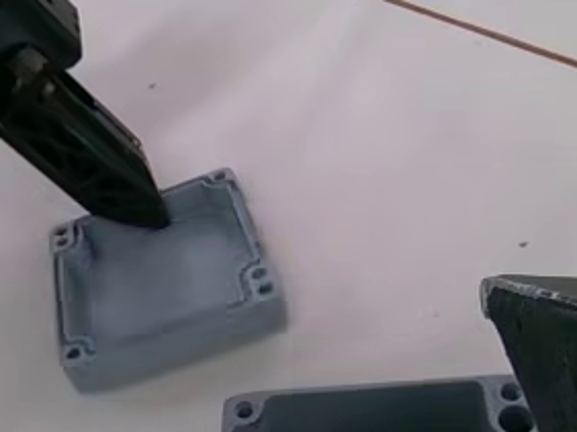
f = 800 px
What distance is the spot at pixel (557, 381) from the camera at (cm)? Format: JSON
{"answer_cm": 9.0}
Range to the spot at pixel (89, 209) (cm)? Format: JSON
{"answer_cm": 27.8}
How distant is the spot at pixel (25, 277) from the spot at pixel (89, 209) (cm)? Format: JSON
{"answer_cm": 3.3}
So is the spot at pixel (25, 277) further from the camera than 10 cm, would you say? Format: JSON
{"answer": true}
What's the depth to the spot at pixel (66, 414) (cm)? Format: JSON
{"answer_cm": 23.1}
